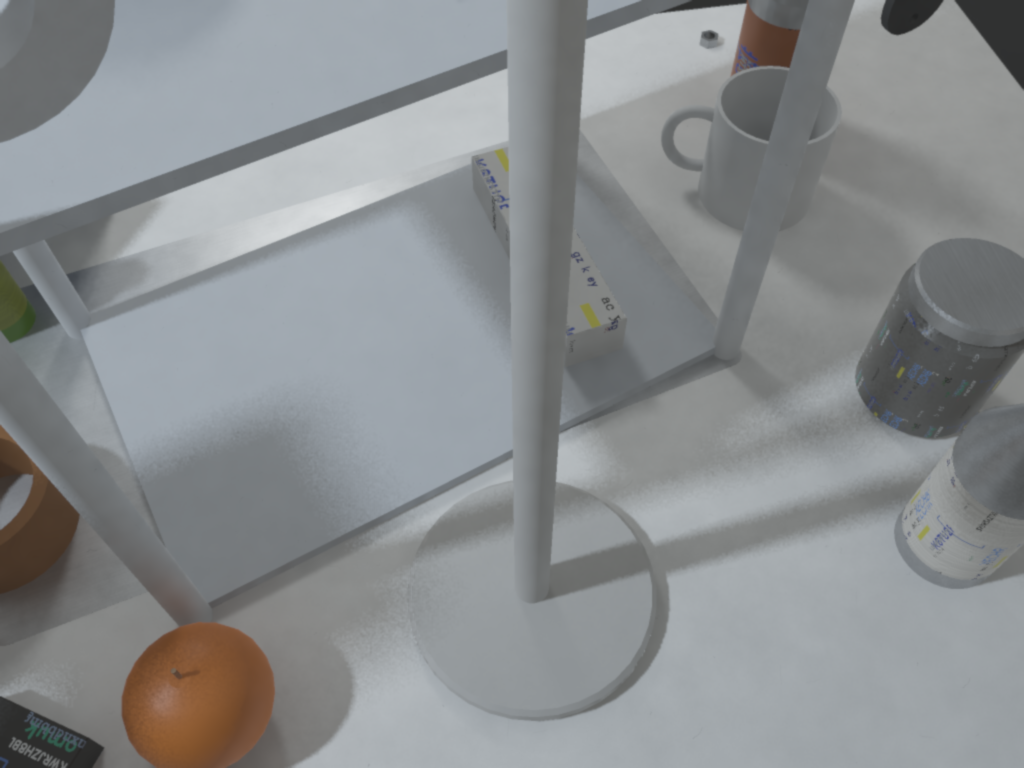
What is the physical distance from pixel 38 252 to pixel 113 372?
0.094 meters

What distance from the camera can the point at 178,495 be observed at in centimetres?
58.8

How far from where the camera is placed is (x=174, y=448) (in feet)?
1.993

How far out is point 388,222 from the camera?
2.375 feet

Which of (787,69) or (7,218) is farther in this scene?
(787,69)

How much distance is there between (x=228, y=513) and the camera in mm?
580

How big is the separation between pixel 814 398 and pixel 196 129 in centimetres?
45.9

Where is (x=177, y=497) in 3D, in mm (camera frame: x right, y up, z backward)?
(-215, -73, -587)

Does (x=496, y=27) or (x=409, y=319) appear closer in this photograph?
(x=496, y=27)

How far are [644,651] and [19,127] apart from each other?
0.449 meters

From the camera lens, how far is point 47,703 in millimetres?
523

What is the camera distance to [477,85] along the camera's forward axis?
0.834 meters

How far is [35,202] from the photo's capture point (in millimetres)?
308

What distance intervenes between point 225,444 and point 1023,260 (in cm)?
51.7

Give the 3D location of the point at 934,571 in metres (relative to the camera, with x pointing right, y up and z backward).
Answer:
(0.254, -0.113, -0.549)

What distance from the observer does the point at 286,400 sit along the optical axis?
2.062ft

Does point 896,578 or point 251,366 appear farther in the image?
point 251,366

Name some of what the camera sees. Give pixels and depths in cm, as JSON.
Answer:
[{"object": "jar", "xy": [945, 338], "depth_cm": 54.1}]
